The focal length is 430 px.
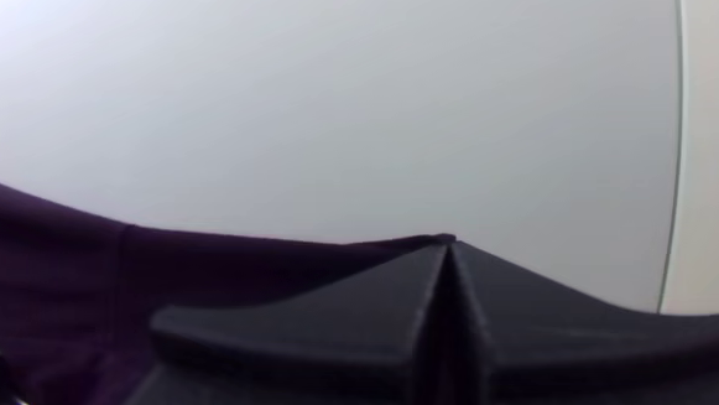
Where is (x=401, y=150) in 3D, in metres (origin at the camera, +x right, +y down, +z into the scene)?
(0.058, -0.072, 0.588)

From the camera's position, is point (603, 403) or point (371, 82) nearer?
point (603, 403)

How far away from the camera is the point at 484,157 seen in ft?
1.955

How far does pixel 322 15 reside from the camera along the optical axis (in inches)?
21.73

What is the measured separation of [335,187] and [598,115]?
0.429m

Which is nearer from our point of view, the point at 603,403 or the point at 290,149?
the point at 603,403

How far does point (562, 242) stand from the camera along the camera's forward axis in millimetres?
624

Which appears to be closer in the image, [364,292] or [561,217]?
[364,292]

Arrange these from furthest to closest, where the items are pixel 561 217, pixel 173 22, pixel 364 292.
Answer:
pixel 561 217 → pixel 173 22 → pixel 364 292

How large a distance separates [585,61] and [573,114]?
9.3cm

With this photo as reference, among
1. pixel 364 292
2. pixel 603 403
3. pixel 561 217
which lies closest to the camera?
pixel 603 403

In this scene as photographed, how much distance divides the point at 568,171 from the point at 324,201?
0.375 m

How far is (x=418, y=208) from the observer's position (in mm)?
602

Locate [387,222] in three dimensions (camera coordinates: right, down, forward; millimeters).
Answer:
(40, 28, 602)

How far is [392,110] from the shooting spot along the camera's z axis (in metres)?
0.579

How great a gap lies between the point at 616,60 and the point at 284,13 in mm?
540

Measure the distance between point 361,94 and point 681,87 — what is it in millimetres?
588

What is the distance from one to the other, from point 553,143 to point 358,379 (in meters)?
0.640

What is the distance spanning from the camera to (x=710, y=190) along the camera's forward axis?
0.630m

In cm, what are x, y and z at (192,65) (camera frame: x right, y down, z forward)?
(-24.5, -18.2, 55.1)

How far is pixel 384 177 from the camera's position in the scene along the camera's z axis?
59.2 centimetres

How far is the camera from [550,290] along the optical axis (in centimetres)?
6.1

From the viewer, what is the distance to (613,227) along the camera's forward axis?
24.66 inches
